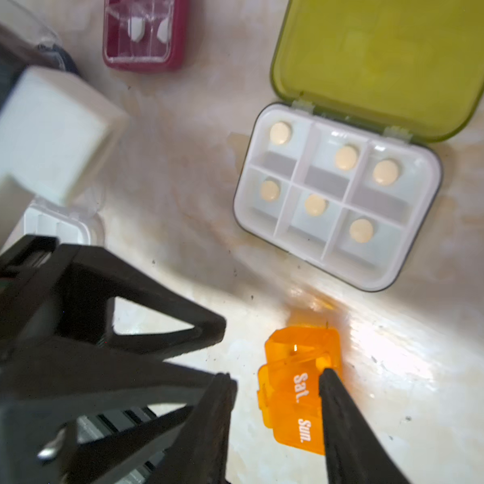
(1) How far must you still advance to be level with the white six-compartment pillbox seen at (337,197)?
Solution: around 7.7 cm
(2) hmm, the white six-compartment pillbox seen at (337,197)... left of my hand or right?
Solution: right
(3) wrist view, how much up or down to line the jaws with the white six-compartment pillbox seen at (337,197)?
Solution: 4.1 cm up
